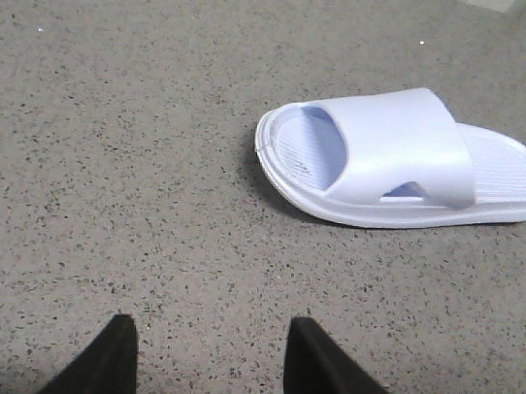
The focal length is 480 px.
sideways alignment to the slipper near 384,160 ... 10.1 centimeters right
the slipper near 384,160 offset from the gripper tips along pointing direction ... 17.5 centimeters
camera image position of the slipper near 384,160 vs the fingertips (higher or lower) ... higher
